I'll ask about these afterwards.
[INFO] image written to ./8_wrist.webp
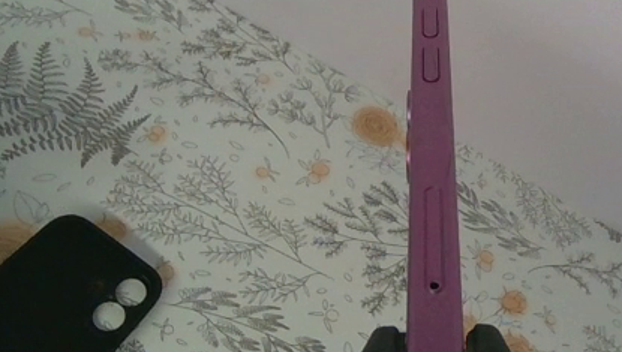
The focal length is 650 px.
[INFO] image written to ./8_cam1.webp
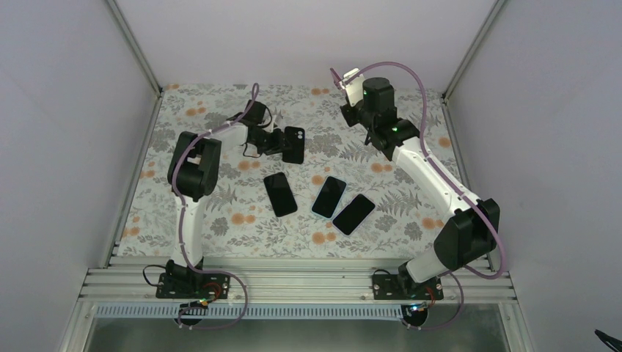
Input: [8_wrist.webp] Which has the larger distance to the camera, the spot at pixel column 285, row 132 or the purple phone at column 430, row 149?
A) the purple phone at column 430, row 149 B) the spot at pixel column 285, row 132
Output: B) the spot at pixel column 285, row 132
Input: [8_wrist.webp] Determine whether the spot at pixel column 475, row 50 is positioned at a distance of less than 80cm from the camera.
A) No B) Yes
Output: B) Yes
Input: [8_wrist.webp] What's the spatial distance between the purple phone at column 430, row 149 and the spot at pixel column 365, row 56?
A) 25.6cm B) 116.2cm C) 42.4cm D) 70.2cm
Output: C) 42.4cm
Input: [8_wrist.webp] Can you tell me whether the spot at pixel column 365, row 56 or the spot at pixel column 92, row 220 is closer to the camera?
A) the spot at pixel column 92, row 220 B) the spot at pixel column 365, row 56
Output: A) the spot at pixel column 92, row 220
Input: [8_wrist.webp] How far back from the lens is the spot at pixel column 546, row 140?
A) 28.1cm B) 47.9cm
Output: B) 47.9cm
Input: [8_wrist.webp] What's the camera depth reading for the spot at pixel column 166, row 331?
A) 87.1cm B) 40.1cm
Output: B) 40.1cm
